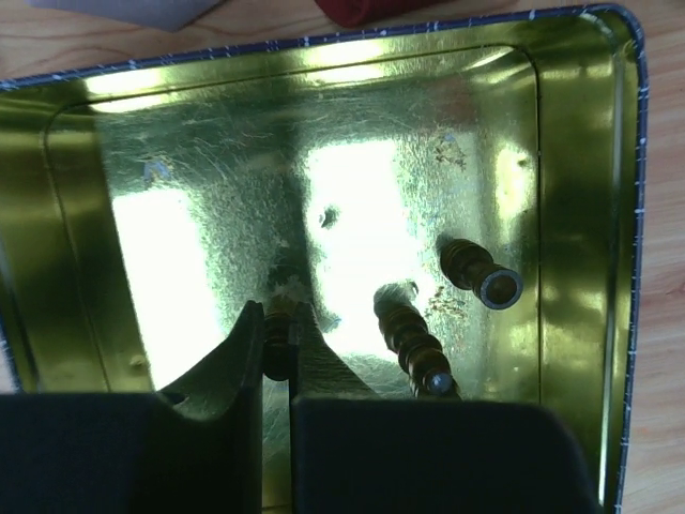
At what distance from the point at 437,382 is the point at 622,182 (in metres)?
0.07

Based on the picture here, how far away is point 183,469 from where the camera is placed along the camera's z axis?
0.138 feet

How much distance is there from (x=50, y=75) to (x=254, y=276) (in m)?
0.09

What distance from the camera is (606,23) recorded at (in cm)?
11.4

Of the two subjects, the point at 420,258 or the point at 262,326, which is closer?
the point at 262,326

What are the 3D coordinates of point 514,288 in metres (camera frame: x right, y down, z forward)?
(0.052, 0.010, 0.146)

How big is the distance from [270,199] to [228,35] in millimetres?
56

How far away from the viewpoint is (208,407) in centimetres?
6.7

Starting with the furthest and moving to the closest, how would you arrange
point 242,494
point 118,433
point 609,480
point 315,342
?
point 609,480 > point 315,342 > point 242,494 > point 118,433

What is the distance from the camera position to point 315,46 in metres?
0.11

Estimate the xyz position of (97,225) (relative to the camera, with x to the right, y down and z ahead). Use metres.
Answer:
(-0.086, -0.011, 0.155)

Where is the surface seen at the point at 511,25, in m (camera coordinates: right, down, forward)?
(0.040, -0.055, 0.113)

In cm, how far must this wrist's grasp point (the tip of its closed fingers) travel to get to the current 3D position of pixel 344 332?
3.7

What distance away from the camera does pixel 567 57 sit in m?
0.14

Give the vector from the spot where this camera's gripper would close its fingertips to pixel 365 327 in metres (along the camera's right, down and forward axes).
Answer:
(0.028, 0.008, 0.031)

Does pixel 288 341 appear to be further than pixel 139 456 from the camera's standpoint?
Yes

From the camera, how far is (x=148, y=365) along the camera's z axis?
0.17 metres

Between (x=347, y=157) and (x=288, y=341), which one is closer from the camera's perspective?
(x=288, y=341)

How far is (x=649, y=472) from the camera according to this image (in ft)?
0.71

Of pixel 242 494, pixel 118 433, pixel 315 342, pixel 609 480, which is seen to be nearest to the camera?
pixel 118 433

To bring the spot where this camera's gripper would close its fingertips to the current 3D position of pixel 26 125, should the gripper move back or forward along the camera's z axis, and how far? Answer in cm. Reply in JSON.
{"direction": "back", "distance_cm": 2.1}

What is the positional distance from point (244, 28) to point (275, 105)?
0.03m

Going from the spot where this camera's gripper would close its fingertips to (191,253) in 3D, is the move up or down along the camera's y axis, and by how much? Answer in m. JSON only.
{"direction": "up", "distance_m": 0.020}

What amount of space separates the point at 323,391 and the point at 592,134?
11.0cm

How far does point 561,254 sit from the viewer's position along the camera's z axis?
0.16m

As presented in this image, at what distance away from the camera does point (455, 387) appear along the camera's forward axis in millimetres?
148

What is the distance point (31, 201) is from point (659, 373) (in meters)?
0.25
